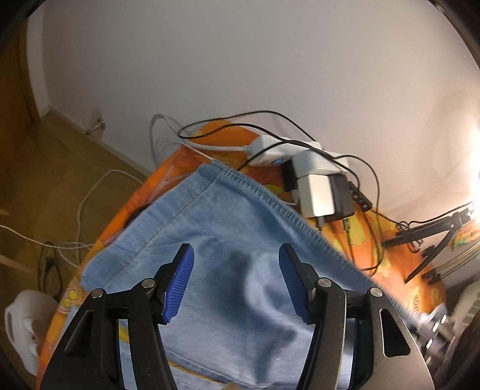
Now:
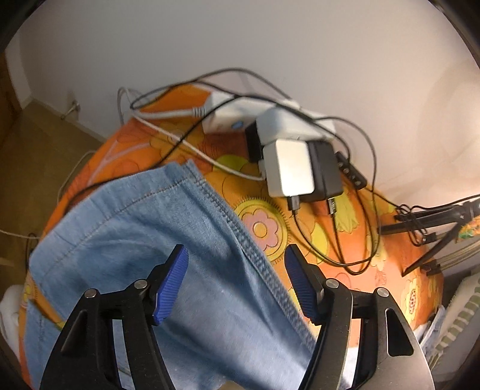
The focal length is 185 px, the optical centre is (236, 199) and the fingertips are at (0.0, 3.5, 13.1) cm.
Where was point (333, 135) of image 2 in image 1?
[347, 169]
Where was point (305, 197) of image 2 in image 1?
[327, 218]
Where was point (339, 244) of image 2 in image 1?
[353, 254]
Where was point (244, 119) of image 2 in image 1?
[284, 157]
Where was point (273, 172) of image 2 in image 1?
[306, 199]
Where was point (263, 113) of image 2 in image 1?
[299, 154]
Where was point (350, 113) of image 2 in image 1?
[359, 150]
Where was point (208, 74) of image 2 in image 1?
[244, 113]
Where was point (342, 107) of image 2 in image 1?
[353, 145]
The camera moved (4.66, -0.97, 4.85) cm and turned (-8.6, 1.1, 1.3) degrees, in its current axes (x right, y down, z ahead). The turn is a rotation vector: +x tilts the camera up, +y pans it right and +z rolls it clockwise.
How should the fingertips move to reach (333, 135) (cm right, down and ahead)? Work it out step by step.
Match in image 1: (347, 169)
Lens distortion: too large to triangulate
Estimated depth ≈ 16.6 cm
Right of the camera ≈ 10.1 cm
Down from the camera ≈ -6.6 cm
Offset = (right, down, depth) − fingertips = (10.1, -6.6, 16.6) − (0.0, 3.5, 13.1) = (10.1, -10.1, 3.5) cm
Between the fingers? no
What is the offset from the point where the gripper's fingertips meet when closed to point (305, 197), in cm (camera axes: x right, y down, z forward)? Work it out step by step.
Match in image 1: (327, 218)
Lens distortion: too large to triangulate
Estimated depth ≈ 17.7 cm
Right of the camera ≈ 6.9 cm
Down from the camera ≈ -0.1 cm
Offset = (right, down, depth) − fingertips = (6.9, -0.1, 17.7) − (0.0, 3.5, 13.1) = (6.9, -3.6, 4.6) cm
Between the fingers? no
